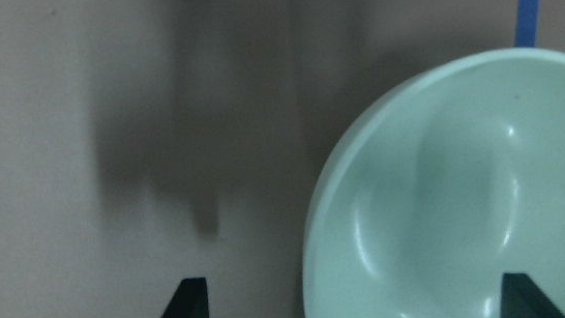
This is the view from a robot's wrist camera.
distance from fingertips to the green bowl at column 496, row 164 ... 8.3cm
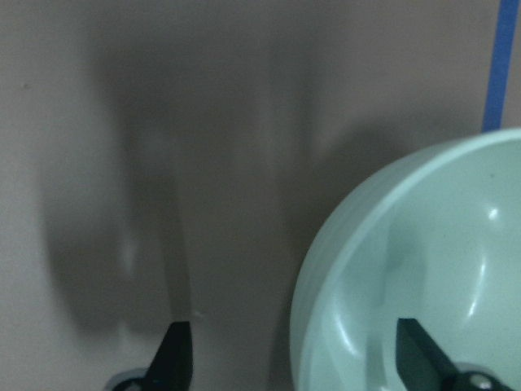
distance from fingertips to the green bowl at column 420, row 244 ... 6.7cm
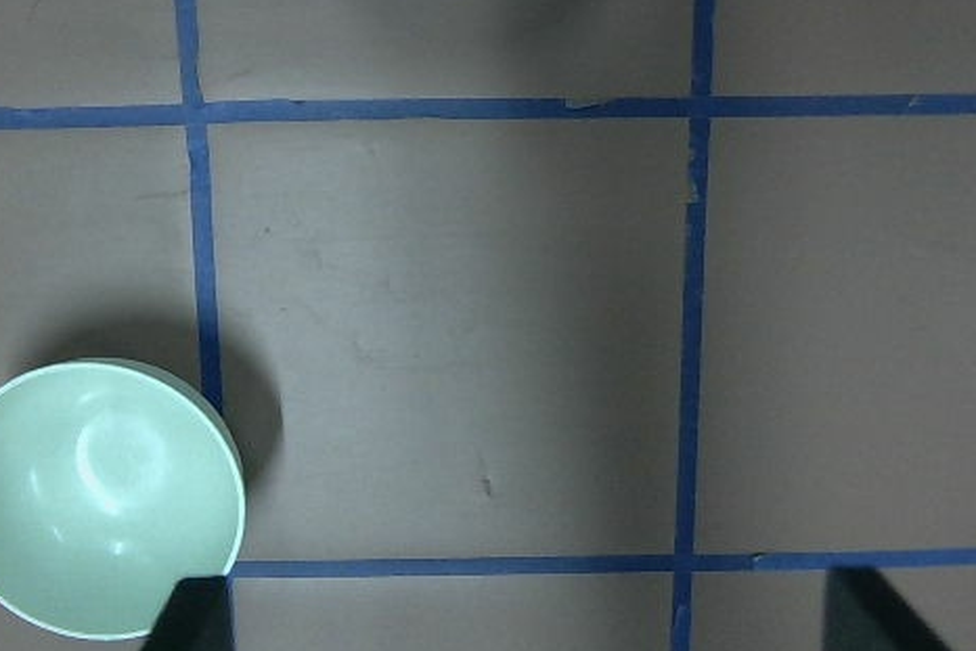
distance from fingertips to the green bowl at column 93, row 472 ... 38.5cm
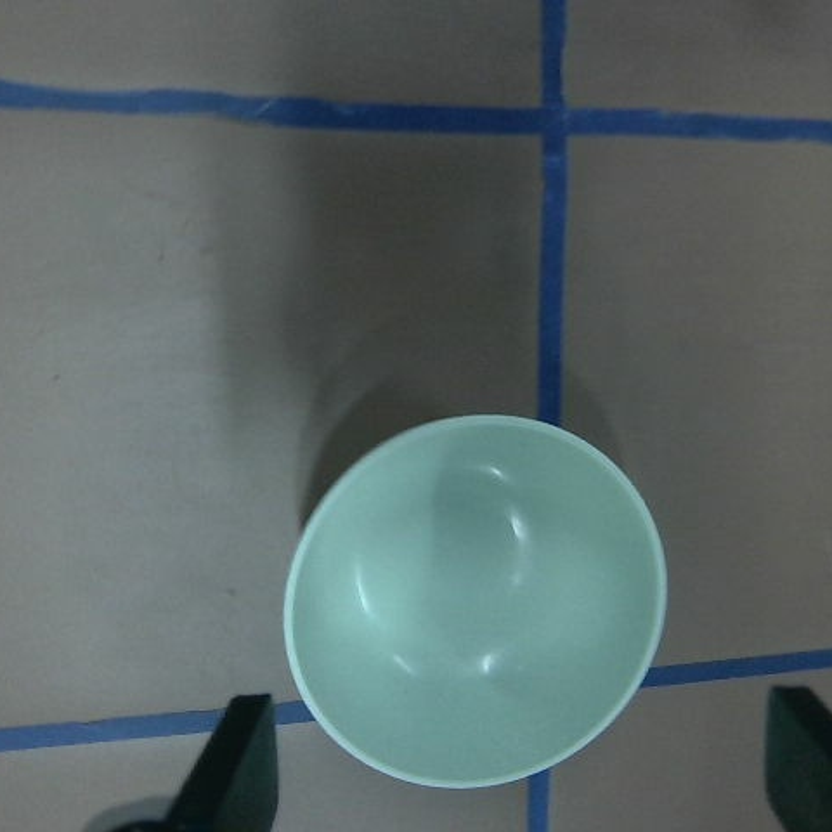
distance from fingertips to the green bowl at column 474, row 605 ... 17.0cm
